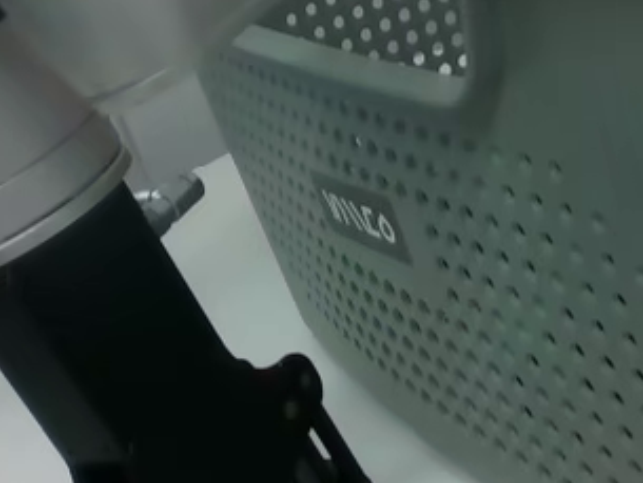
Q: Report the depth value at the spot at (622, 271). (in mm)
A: 268
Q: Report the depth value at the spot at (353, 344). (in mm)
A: 465
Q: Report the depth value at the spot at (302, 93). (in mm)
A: 373
